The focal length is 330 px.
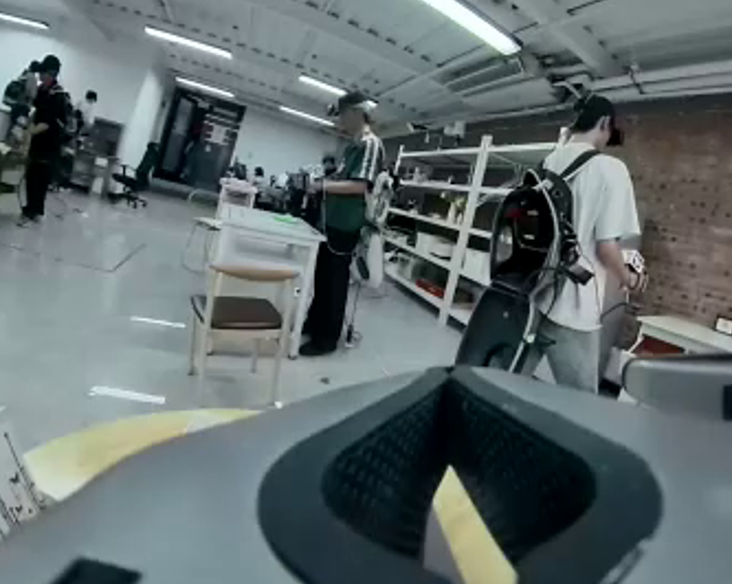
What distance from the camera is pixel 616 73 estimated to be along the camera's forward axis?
1959 millimetres

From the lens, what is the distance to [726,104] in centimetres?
128.0

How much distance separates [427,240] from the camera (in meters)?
3.73

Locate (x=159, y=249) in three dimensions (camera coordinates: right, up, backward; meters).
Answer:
(-2.286, 0.373, -3.514)

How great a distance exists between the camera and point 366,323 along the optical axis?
300.7cm

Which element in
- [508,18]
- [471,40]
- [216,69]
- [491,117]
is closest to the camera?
[508,18]

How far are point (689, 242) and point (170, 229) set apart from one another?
18.751 feet

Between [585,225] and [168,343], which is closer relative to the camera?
[585,225]

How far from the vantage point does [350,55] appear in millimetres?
3658

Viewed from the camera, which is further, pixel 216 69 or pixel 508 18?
pixel 216 69

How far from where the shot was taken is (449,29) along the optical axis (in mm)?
2459

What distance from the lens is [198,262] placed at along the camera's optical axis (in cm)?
349.7

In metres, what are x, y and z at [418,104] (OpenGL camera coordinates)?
(0.746, 2.908, -4.557)

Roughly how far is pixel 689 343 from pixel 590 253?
4.021 ft

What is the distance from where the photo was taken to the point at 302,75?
409.6 cm

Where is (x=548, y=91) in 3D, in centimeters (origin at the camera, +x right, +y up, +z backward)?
(176.1, 193.7, -251.3)

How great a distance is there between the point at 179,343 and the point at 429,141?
3.62 m

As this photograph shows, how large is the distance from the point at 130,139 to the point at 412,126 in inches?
170.34

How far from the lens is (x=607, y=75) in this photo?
6.413ft

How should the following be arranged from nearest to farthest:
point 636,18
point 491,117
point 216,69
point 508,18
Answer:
point 636,18, point 508,18, point 491,117, point 216,69

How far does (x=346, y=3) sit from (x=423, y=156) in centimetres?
202.3

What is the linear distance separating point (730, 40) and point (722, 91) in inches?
17.40

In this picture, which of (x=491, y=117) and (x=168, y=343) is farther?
(x=491, y=117)
